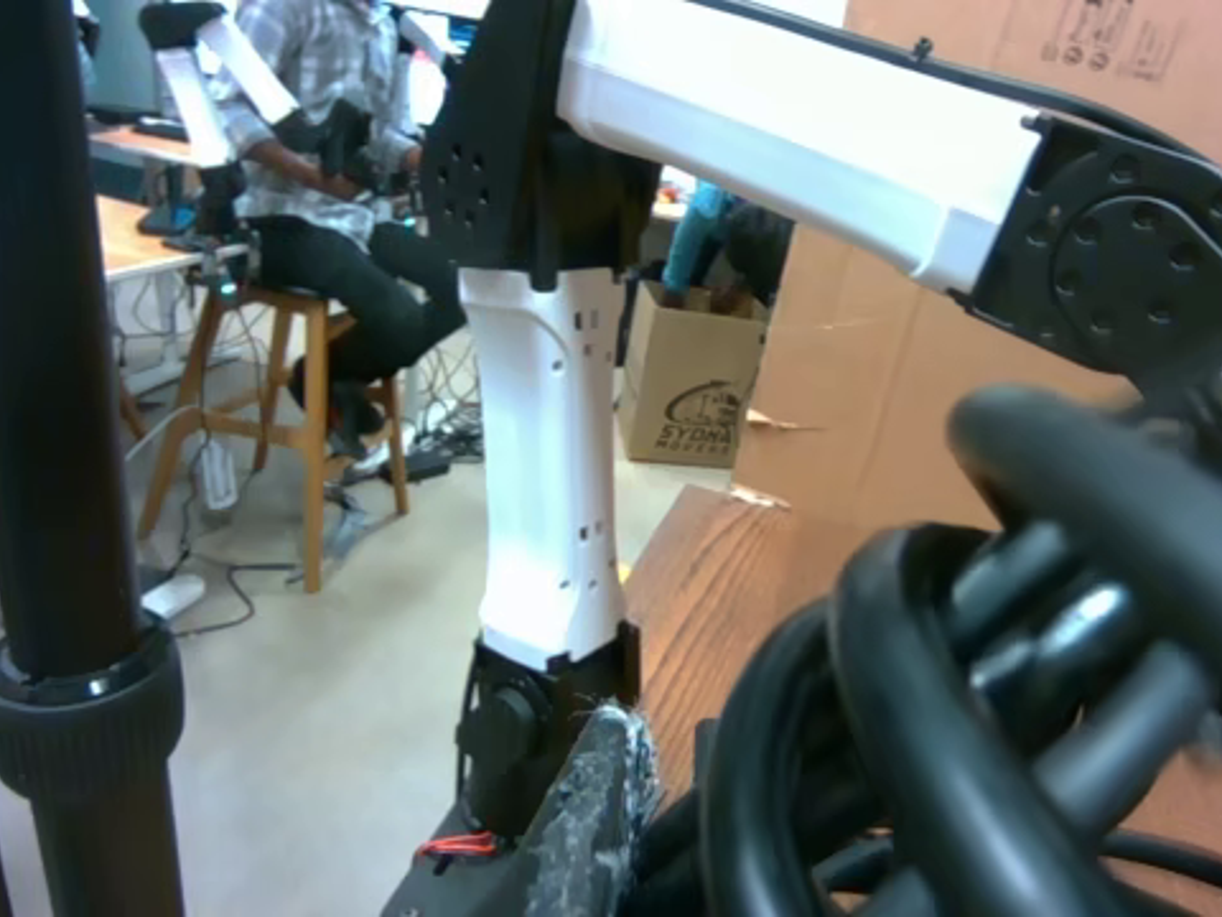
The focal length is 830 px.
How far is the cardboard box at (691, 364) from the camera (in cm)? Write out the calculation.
True size ≈ 66.9 cm
Edge pixels: (676, 461), (704, 290)
Size in pixels = √((704 - 676)² + (461 - 290)²) = 173 px
Distance = focal length × true size / size in pixels = 830 × 66.9 / 173 = 321.0 cm
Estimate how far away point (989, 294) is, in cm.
24.0
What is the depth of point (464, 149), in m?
0.342
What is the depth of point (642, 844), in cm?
6.4
